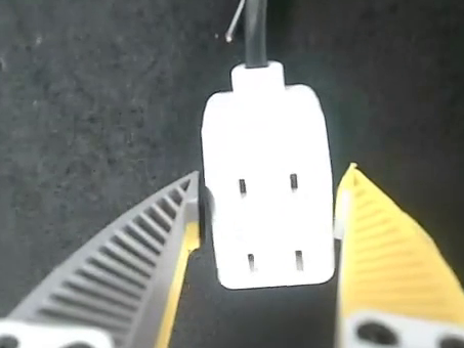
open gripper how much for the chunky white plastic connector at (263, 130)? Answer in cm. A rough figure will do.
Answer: Best guess: 3 cm.
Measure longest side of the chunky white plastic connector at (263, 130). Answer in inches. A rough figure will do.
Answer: 2 in end to end.
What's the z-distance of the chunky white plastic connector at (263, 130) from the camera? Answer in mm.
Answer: It's 105 mm away.
